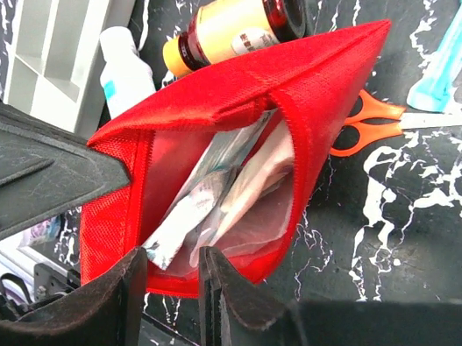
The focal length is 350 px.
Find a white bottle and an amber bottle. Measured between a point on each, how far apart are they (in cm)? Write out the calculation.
White bottle: pixel (122, 77), depth ≈ 28.7 cm
Amber bottle: pixel (234, 31), depth ≈ 21.8 cm
Gap in the image plane ≈ 8.5 cm
Depth gap = 28.7 − 21.8 = 6.9 cm
Distance = √(gap in the image plane² + depth gap²) = √(8.5² + 6.9²) = 10.9 cm
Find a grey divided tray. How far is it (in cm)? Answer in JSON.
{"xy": [51, 52], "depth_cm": 35.7}
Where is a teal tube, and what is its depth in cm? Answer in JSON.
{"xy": [444, 61], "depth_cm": 18.8}
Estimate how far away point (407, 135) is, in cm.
20.6
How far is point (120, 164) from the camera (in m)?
0.158
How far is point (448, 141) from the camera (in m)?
0.194
